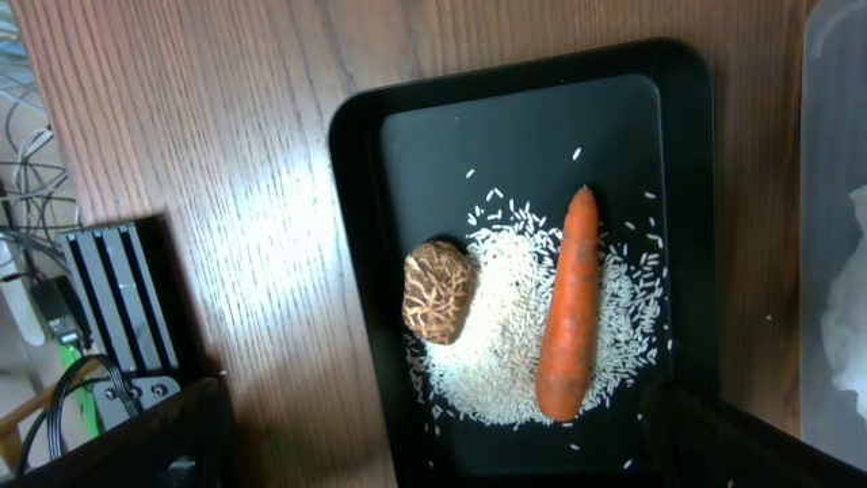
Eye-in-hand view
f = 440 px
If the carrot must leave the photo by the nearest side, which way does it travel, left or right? right
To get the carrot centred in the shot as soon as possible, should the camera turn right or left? right
